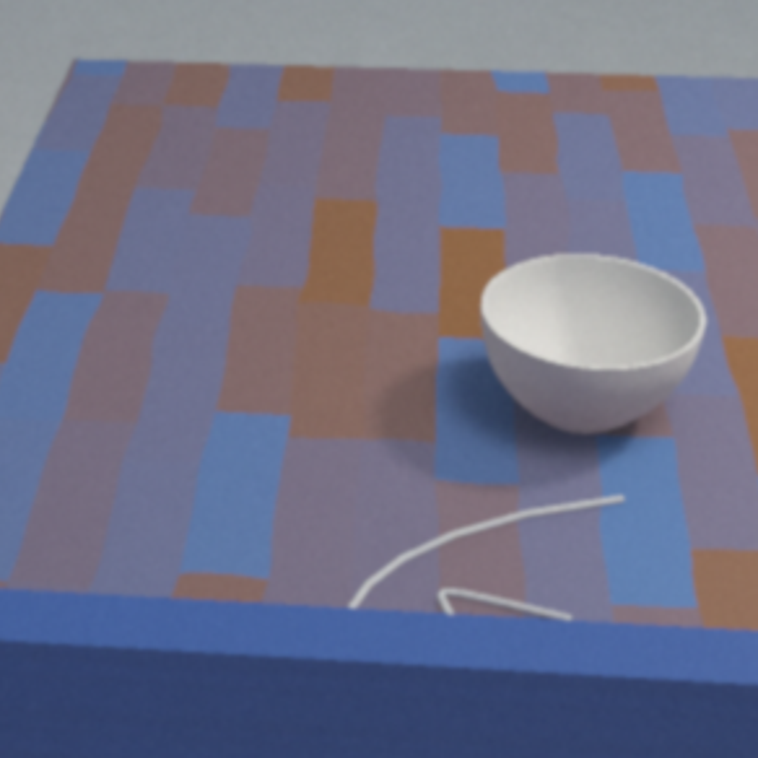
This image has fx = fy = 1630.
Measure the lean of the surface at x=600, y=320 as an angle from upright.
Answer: 29°.
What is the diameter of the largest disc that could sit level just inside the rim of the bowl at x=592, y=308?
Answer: 12 cm.
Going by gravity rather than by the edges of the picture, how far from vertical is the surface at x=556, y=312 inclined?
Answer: 26°.
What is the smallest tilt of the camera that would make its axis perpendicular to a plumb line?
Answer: 33°.
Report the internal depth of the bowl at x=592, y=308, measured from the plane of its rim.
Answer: 6 cm.
